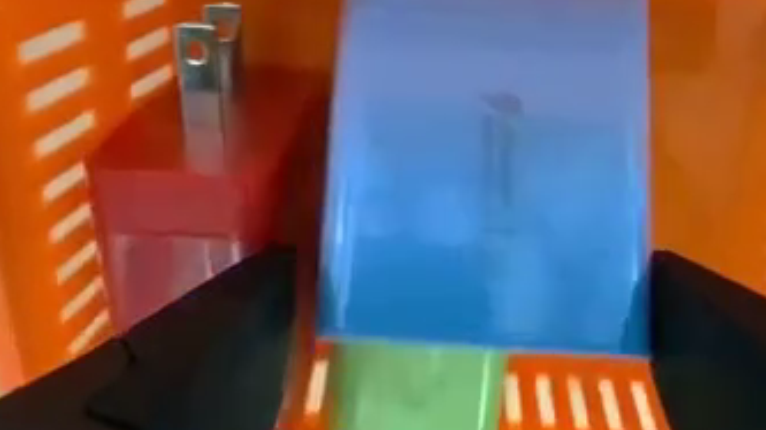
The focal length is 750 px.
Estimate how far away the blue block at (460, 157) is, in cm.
9.7
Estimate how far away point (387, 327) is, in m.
0.094
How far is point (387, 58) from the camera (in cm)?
9.5
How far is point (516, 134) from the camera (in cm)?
9.4
